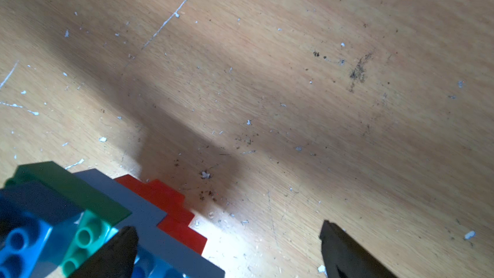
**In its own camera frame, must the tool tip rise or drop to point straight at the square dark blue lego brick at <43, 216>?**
up

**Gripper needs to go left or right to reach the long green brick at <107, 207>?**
left

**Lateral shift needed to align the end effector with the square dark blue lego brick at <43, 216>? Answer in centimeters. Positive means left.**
7.5

